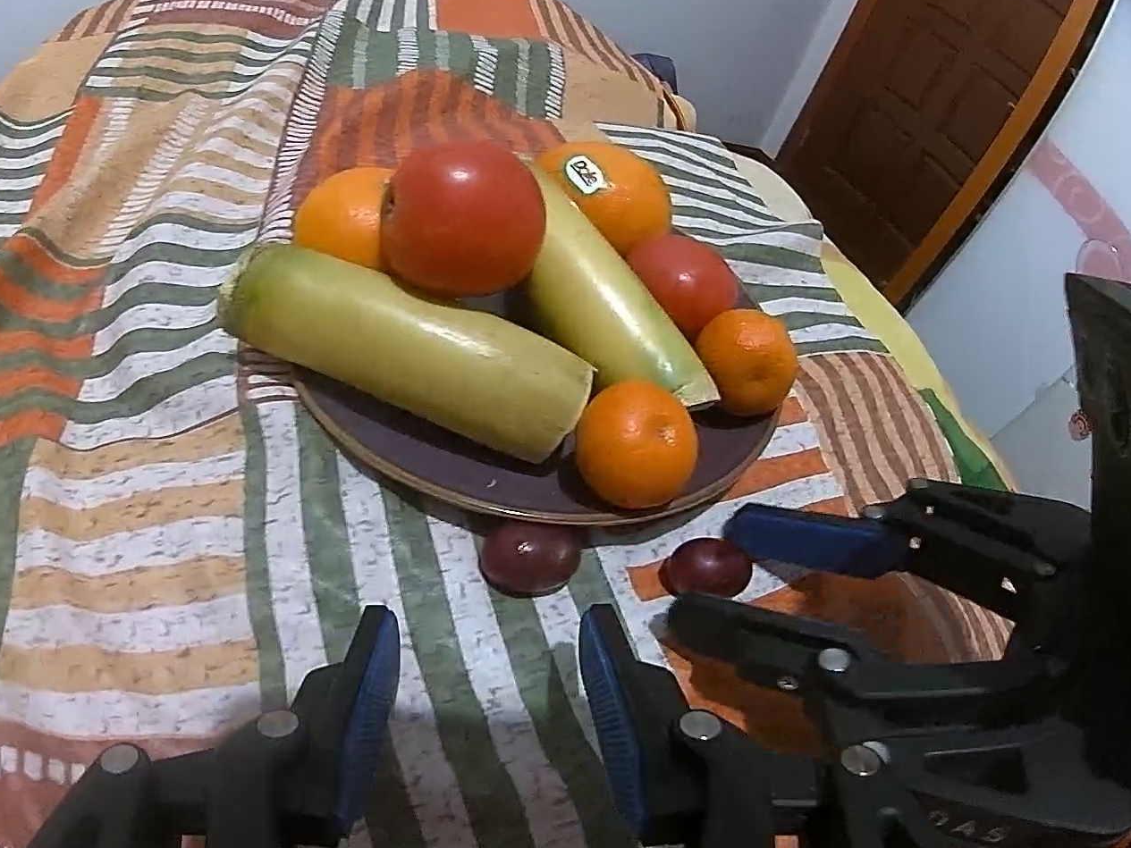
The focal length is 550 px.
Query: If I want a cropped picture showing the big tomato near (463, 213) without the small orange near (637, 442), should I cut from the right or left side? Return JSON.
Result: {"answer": "right"}
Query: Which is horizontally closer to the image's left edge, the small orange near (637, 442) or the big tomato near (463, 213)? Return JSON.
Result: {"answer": "the big tomato"}
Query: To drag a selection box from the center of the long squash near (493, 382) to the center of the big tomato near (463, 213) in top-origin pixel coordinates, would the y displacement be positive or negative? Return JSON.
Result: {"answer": "negative"}
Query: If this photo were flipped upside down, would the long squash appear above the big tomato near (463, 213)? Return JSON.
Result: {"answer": "yes"}
